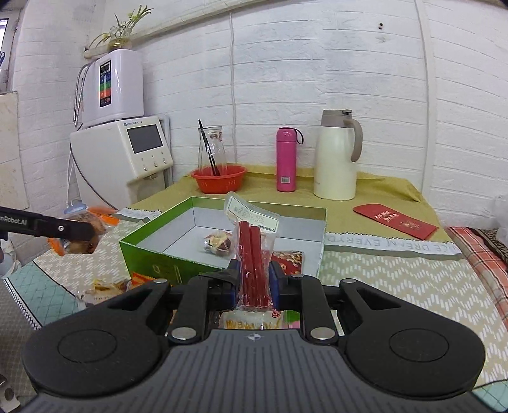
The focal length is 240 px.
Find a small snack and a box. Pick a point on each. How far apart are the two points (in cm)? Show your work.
Small snack: at (217, 243), depth: about 38.8 cm
Box: at (166, 247), depth: about 41.5 cm
Difference in the image plane: about 10.4 cm
Depth difference = 41.5 - 38.8 = 2.7 cm
Distance = sqrt(difference in the image plane^2 + depth difference^2) = sqrt(10.4^2 + 2.7^2) = 10.7 cm
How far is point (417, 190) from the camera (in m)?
0.654
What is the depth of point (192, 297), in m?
0.074
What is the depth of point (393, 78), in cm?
57.5
